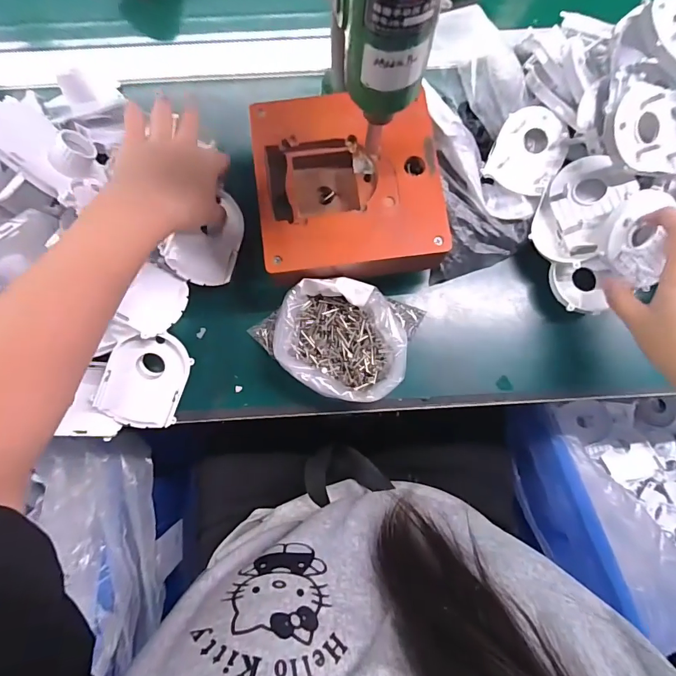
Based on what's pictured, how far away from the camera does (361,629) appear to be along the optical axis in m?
0.249

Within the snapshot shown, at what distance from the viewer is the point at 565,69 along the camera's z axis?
0.378m

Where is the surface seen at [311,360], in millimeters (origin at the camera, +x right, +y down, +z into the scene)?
(-23, 20, 363)

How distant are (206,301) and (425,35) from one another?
0.921 ft

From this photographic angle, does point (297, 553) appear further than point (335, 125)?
No

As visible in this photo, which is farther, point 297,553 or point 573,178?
point 573,178

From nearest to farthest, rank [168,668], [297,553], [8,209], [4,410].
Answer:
[168,668] < [4,410] < [297,553] < [8,209]

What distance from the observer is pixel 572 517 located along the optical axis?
541 millimetres

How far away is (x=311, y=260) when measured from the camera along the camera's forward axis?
0.339 meters

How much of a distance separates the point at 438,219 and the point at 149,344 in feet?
0.869

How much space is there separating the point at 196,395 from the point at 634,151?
0.422m

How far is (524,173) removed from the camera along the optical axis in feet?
1.286

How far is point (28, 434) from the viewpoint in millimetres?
241

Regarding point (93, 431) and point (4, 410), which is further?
point (93, 431)

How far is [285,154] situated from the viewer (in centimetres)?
35.5

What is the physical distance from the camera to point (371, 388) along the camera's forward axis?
36.5 centimetres

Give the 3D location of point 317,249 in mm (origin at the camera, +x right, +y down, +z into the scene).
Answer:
(-16, -73, 339)

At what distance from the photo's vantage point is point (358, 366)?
1.201ft

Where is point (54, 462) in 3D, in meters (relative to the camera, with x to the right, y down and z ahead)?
(-0.308, 0.135, 0.452)

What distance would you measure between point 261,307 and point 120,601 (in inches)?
15.02

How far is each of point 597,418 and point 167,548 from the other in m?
0.683

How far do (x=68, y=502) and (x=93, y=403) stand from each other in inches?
7.53

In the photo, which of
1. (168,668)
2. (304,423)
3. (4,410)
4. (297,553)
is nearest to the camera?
(168,668)
